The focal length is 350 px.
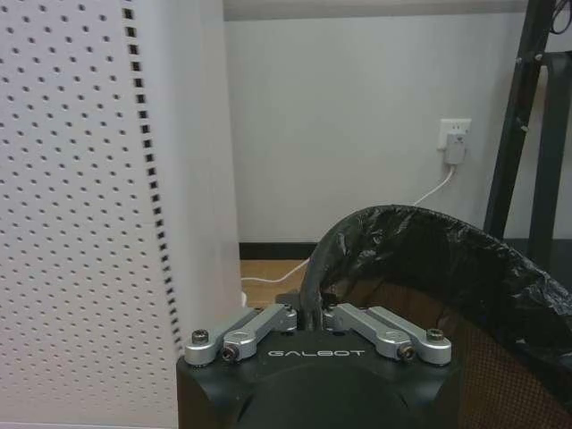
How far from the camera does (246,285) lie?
0.970 m

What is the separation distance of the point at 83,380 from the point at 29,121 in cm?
31.7

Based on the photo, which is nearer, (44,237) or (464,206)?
(44,237)

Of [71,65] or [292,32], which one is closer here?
[71,65]

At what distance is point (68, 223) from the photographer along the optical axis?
1.194ft

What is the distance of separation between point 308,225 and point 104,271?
747 millimetres

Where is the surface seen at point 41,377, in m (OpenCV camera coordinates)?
(-0.312, 0.202, 0.442)

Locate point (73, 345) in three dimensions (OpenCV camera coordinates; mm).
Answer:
(-258, 154, 420)

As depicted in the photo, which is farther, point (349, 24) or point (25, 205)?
point (349, 24)

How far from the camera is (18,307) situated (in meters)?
0.405

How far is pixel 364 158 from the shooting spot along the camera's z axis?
999 mm

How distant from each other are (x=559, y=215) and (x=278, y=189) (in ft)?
2.762

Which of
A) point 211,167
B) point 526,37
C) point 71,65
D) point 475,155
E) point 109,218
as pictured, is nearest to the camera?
point 71,65

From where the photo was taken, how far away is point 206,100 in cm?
43.6

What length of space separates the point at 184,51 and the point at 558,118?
0.739m

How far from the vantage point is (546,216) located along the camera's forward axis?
0.740 metres

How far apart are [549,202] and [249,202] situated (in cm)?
74.0

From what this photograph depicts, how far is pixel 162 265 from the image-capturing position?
1.243 ft

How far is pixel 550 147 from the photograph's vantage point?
28.20 inches

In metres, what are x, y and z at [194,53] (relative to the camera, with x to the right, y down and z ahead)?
(-0.103, -0.184, 0.389)

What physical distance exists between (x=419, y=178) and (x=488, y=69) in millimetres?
323

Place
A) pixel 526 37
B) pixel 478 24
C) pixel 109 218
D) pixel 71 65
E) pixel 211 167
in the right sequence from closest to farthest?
1. pixel 71 65
2. pixel 109 218
3. pixel 211 167
4. pixel 526 37
5. pixel 478 24

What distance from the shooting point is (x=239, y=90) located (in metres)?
0.939
